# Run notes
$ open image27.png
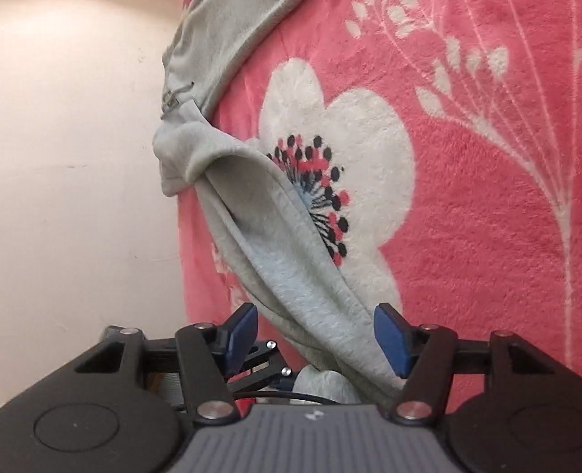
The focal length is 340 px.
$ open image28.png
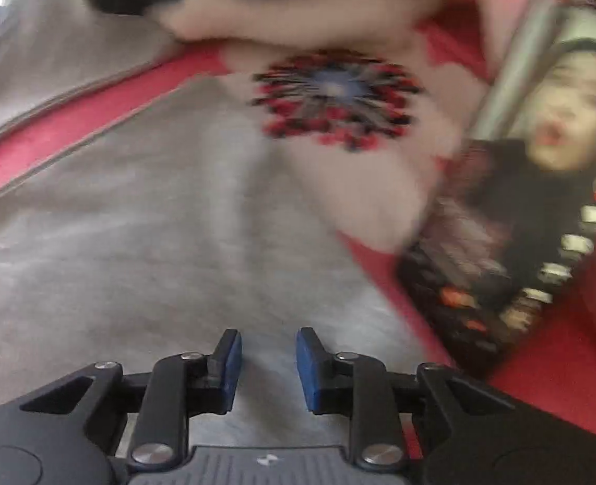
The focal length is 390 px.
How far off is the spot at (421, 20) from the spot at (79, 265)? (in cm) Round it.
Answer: 26
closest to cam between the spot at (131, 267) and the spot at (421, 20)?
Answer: spot at (131, 267)
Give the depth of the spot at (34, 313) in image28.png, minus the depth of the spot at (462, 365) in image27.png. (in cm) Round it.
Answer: 9
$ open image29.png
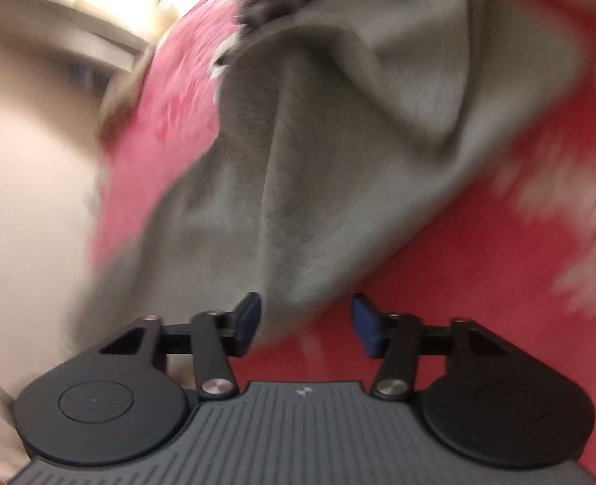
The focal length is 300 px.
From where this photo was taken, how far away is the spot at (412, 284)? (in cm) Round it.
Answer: 18
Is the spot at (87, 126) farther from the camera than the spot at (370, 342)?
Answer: yes
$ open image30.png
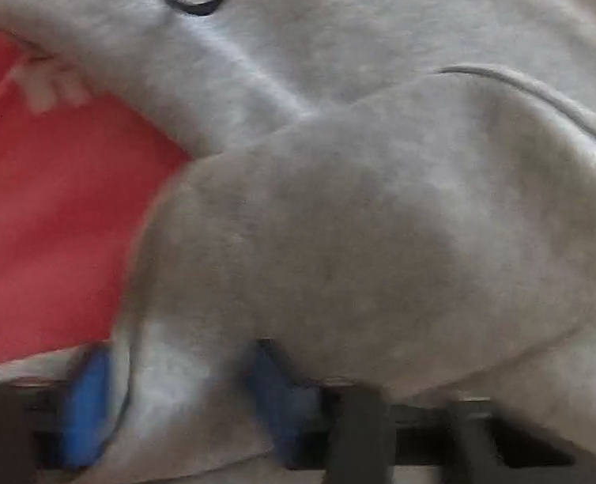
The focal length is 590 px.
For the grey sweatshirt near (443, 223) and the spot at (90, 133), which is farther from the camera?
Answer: spot at (90, 133)
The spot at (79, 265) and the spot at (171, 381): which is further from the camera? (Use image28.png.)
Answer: spot at (79, 265)
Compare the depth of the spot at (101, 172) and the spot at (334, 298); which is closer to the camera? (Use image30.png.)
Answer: spot at (334, 298)
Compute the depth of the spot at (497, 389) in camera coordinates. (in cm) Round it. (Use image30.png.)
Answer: 15
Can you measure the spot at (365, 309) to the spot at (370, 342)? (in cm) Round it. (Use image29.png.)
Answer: 2
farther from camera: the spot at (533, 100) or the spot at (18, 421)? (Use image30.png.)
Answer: spot at (533, 100)
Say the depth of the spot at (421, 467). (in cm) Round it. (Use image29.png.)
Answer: 4
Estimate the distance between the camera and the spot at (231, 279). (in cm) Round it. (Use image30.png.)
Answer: 15
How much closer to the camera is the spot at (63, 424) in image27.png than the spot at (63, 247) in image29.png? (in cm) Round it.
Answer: 98
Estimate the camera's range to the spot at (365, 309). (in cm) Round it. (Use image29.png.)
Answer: 11
